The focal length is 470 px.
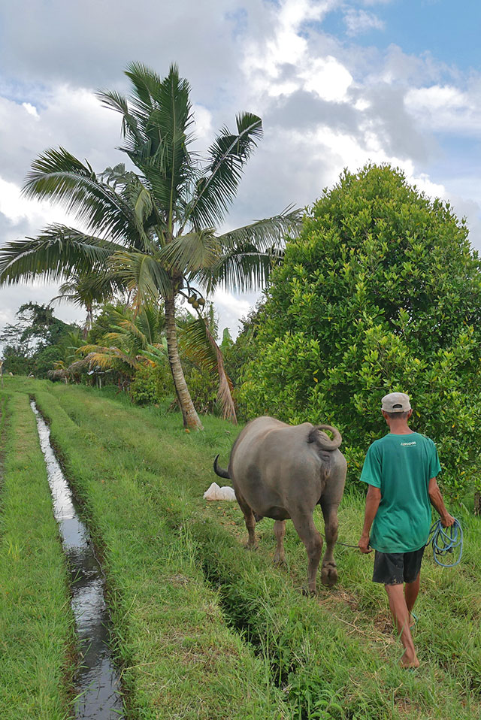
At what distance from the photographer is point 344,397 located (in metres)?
5.83

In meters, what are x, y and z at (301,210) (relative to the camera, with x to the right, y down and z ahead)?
(1.34, -3.27, 10.37)

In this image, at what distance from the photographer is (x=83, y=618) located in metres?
3.70

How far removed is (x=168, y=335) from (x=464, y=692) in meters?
8.99

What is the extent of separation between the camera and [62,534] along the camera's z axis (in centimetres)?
539

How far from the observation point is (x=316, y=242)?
5910 mm

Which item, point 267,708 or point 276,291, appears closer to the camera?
point 267,708

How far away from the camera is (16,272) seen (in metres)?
9.85

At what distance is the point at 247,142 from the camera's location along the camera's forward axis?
10641 millimetres

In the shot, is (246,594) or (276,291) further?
(276,291)

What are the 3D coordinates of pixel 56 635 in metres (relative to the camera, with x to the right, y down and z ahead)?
(-1.26, 1.88, 3.24)

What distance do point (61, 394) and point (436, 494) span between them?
20156mm

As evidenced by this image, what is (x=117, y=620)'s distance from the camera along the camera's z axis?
3457mm

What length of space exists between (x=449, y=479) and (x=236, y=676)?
129 inches

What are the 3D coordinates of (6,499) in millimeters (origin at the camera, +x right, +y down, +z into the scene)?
(-3023, 1800, 6117)

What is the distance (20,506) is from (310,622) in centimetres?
415

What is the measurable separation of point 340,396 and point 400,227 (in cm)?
213

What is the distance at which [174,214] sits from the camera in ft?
35.9

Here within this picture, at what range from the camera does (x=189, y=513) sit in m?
5.26

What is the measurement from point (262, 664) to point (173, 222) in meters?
9.73

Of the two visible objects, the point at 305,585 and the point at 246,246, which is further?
the point at 246,246

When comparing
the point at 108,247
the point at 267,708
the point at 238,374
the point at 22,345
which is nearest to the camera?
the point at 267,708

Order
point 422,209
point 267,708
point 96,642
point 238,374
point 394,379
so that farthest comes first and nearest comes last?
1. point 238,374
2. point 422,209
3. point 394,379
4. point 96,642
5. point 267,708
